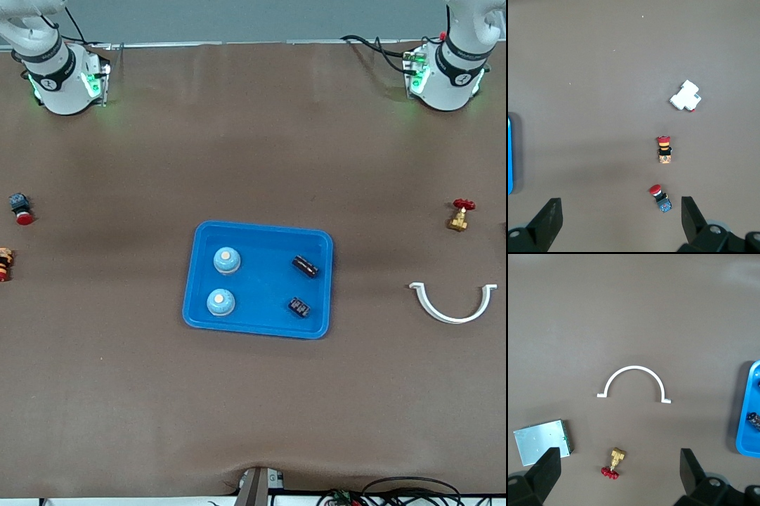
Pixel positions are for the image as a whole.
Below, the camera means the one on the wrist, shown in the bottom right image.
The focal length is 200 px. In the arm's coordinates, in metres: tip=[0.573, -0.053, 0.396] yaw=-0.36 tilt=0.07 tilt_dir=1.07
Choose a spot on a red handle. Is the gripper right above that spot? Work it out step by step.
Red handle: at (610, 473)
Where the gripper would land: (628, 402)
Gap right in the picture ≈ -0.052 m
Gap up in the picture ≈ -0.185 m
Picture right, in the arm's axes = (cos(yaw), sin(yaw)) = (cos(-0.36), sin(-0.36)) = (0.936, -0.352)
Picture up, in the arm's axes = (-sin(yaw), cos(yaw)) = (0.352, 0.936)
Move = gap right × picture right + gap up × picture up = -0.052 × (0.936, -0.352) + (-0.185) × (0.352, 0.936) = (-0.114, -0.155) m
Target = tip + move = (0.573, -0.053) + (-0.114, -0.155) = (0.459, -0.208) m
Distance to move = √((-0.114)² + (-0.155)²) = 0.192 m
Lined up (within 0.02 m)? 0.192 ≥ 0.02, so no
